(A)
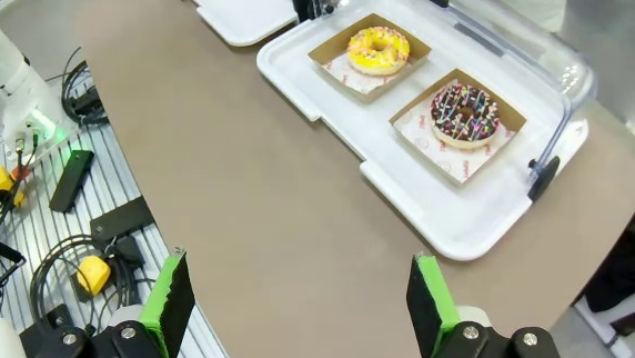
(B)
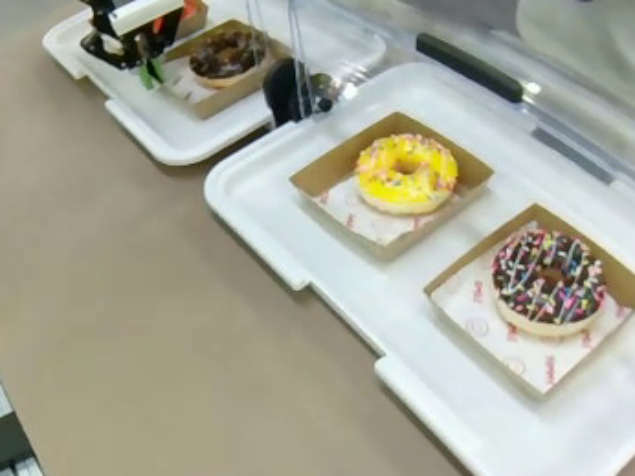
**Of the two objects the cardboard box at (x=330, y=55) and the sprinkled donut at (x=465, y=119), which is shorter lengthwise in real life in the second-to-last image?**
sprinkled donut

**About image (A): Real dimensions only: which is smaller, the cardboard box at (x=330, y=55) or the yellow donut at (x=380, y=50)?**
yellow donut

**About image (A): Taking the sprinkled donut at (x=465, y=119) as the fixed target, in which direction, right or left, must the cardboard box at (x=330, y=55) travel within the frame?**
right

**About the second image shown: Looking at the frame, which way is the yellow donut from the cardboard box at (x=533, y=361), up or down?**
up

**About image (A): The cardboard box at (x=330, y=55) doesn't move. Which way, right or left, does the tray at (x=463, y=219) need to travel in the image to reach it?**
left

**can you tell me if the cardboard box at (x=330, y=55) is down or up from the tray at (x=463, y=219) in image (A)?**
up

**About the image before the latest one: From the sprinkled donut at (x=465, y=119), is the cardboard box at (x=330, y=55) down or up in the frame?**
up

